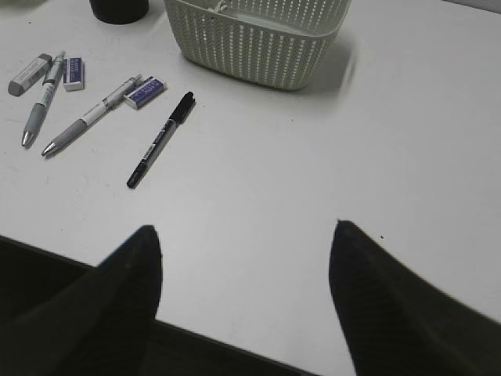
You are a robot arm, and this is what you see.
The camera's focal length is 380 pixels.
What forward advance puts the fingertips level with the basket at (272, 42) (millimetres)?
About 319 mm.
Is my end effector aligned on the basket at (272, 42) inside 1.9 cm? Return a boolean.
False
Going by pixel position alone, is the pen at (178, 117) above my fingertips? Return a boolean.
True.
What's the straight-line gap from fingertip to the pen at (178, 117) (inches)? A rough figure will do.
About 13 in.
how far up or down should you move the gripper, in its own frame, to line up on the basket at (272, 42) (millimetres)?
Up 31 mm.
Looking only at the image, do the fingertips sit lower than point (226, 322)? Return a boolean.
False.
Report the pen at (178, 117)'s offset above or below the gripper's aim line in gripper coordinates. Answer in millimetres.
Down 44 mm.
